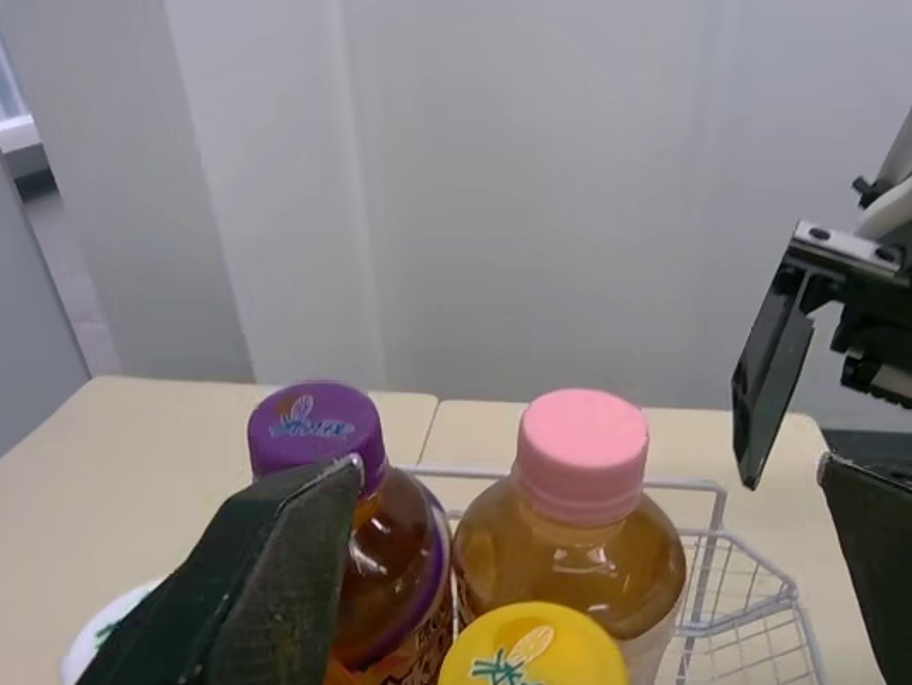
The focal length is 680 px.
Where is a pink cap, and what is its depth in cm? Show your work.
Position in the image: (584, 442)
Endpoints: (518, 446), (643, 467)
Size in the image = √((643 - 518)² + (467 - 446)²) = 127 px
Physical size ≈ 2.9 cm
Depth = focal length × physical size / size in the image = 680 × 2.9 / 127 = 15.5 cm
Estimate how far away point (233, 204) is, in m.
0.79
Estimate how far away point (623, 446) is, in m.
0.15
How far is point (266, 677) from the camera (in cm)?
6.6
